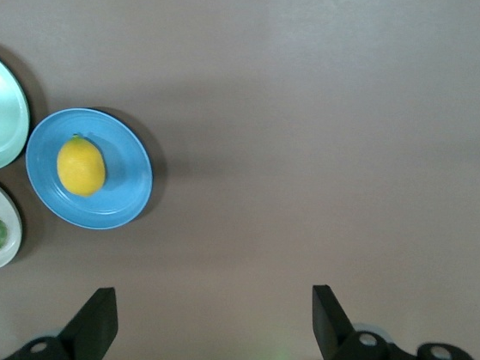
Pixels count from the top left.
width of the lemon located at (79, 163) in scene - 8.0 centimetres
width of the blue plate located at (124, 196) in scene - 19.8 centimetres
